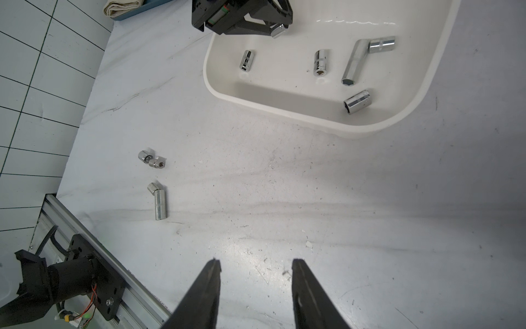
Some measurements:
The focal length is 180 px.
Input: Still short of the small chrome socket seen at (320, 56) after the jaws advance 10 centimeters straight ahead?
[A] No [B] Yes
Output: B
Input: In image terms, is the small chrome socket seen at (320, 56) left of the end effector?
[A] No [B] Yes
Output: A
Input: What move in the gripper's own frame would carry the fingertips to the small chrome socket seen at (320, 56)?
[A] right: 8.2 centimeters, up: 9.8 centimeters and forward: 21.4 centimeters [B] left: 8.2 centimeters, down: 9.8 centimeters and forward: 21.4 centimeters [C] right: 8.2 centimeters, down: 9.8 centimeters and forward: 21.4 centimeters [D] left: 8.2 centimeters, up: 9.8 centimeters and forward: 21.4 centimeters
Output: A
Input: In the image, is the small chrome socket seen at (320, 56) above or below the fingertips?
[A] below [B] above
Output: B
